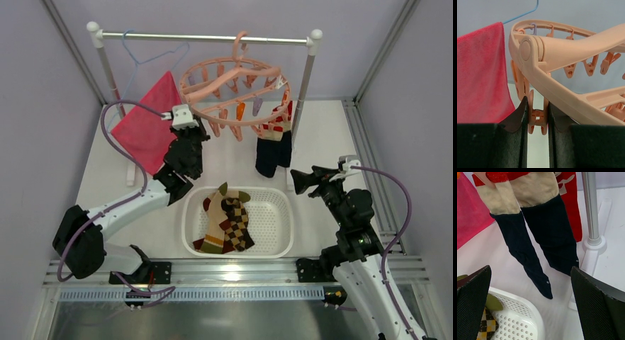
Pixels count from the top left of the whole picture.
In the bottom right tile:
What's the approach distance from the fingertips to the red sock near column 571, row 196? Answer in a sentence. The forward offset of the red sock near column 571, row 196 from the gripper's fingertips along the approach axis is 18.7 cm.
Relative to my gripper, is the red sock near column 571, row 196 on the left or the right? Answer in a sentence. The red sock near column 571, row 196 lies to the gripper's right.
